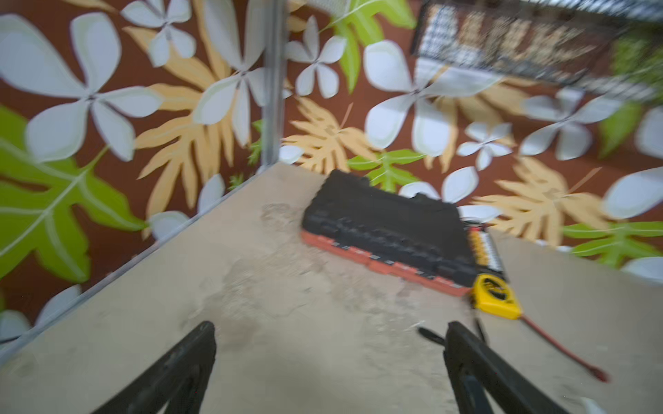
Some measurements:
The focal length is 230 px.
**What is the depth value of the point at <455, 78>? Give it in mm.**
462 millimetres

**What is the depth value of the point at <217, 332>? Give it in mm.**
253 millimetres

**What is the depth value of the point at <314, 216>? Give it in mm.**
354 millimetres

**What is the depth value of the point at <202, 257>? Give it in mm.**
328 millimetres

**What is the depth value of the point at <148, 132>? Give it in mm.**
318 millimetres

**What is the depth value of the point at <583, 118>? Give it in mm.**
430 millimetres

